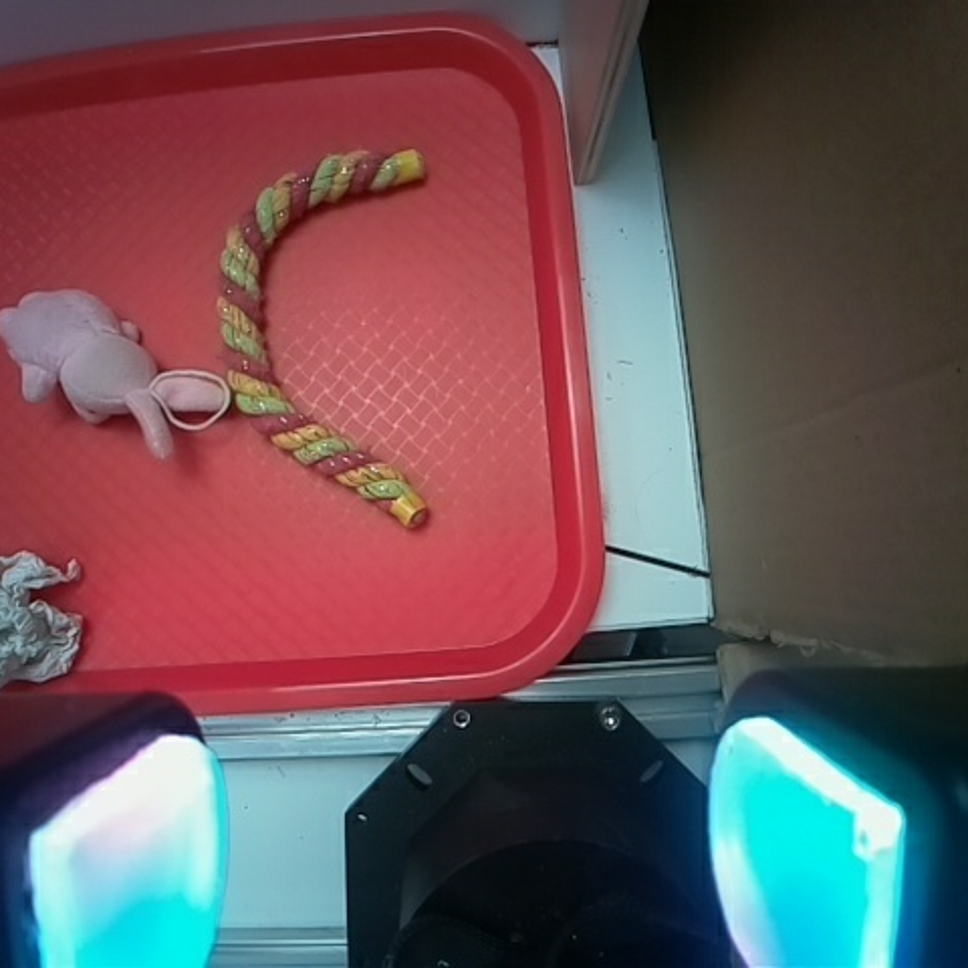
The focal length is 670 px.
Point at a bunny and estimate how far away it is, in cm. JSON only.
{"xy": [83, 359], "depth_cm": 27.0}
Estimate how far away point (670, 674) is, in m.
0.284
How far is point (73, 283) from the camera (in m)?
0.296
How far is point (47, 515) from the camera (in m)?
0.288
